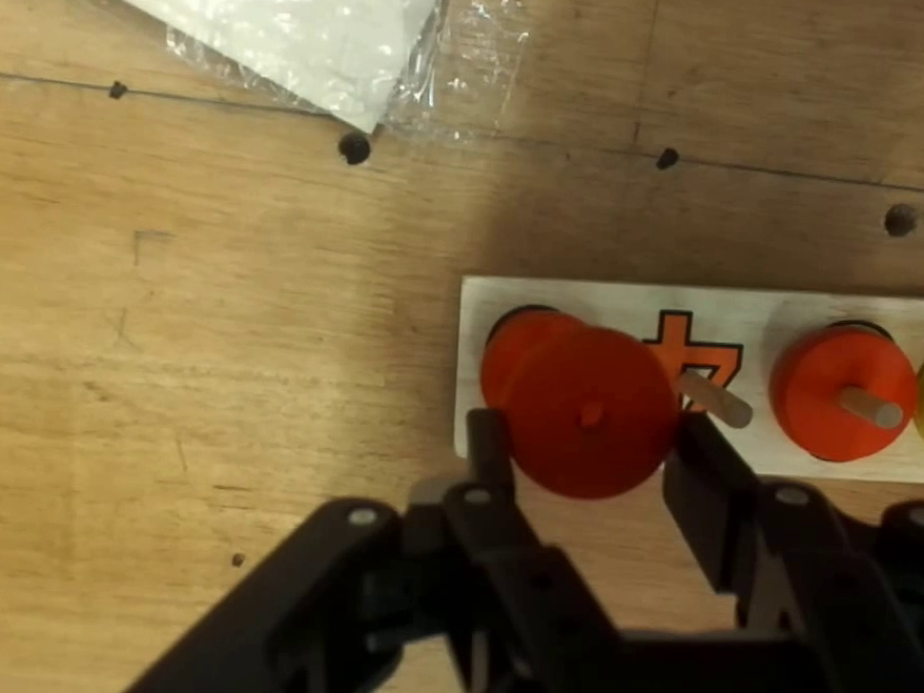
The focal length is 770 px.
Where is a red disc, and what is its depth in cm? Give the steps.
Location: (589, 407)
Edge pixels: (564, 334), (617, 495)
Span in the image = sqrt((617 - 564)^2 + (495 - 334)^2) = 169 px
Actual span: about 3.6 cm
Distance = focal length * actual span / span in the image = 770 * 3.6 / 169 = 16.4 cm
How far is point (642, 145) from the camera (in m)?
0.22
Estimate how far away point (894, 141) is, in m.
0.22
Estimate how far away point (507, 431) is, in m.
0.15
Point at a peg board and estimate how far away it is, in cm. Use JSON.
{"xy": [724, 318], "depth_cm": 22.8}
